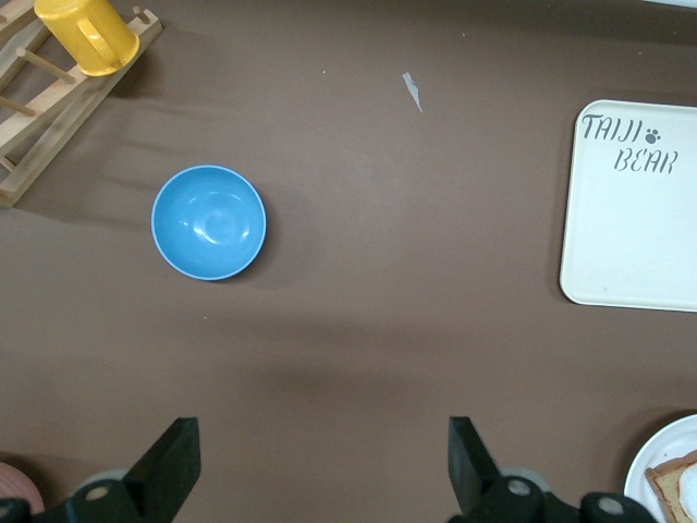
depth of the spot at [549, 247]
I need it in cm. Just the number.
55

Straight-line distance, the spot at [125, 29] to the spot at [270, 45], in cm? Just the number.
16

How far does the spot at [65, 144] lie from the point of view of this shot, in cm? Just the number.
53

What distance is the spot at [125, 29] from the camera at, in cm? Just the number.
46

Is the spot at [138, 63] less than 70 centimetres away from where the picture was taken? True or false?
true

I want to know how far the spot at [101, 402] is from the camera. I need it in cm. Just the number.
56

